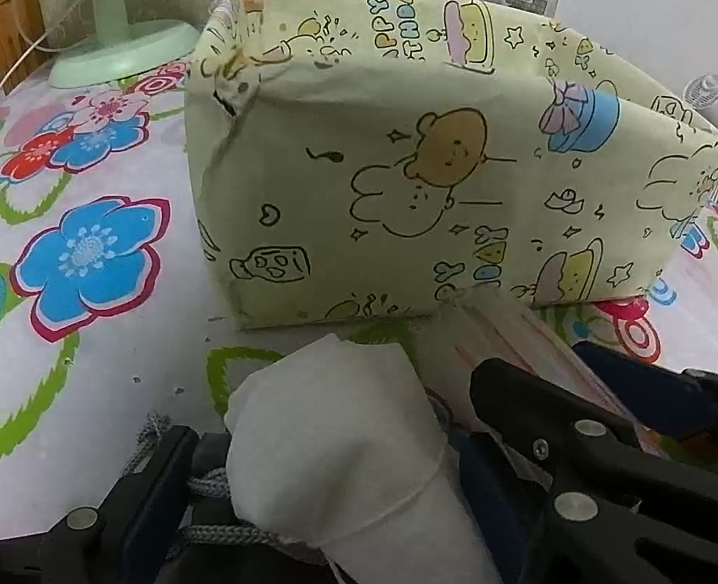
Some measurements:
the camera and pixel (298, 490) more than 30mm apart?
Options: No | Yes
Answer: Yes
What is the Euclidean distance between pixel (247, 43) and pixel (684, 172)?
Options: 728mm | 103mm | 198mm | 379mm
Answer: 198mm
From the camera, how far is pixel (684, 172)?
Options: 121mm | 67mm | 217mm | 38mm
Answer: 121mm
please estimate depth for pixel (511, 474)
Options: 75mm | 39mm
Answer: 75mm
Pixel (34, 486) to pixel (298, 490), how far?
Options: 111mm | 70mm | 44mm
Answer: 111mm
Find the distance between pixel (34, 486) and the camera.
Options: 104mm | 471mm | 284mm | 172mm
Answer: 104mm
